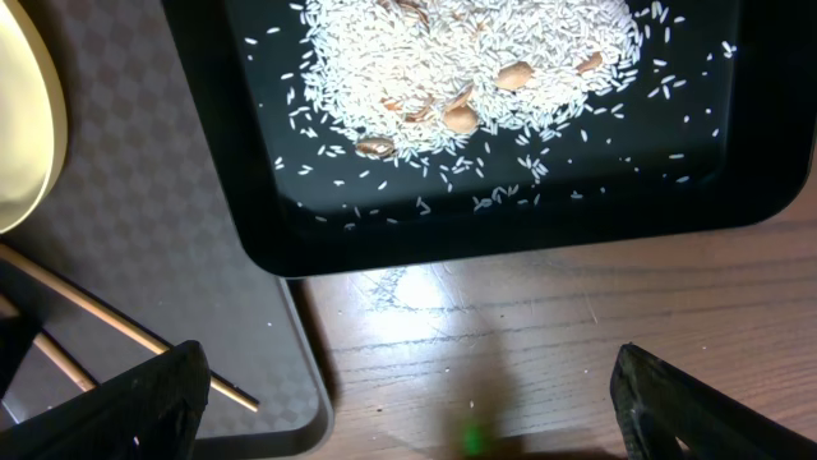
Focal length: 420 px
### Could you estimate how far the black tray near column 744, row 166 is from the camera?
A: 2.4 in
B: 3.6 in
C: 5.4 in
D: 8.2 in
D

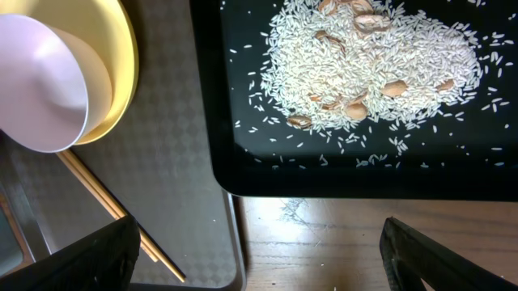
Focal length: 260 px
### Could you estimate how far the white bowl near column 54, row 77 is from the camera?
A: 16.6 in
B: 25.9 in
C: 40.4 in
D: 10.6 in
D

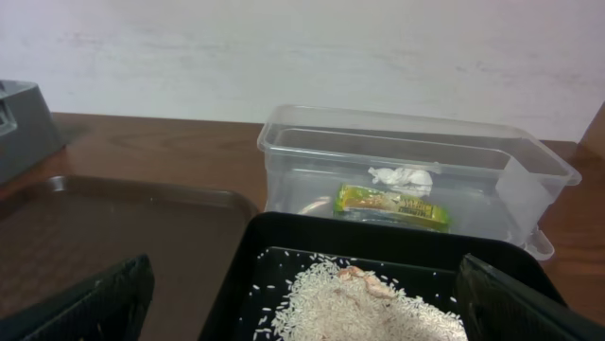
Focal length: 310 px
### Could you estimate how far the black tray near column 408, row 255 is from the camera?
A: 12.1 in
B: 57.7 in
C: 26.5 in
A

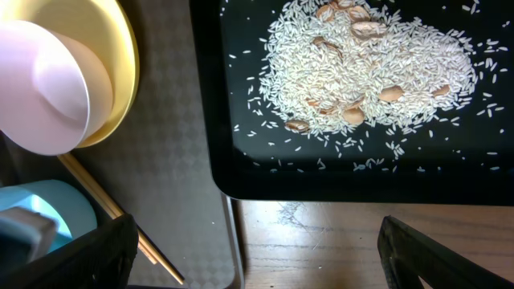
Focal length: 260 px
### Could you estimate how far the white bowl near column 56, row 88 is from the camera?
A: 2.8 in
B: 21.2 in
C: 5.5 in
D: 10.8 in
D

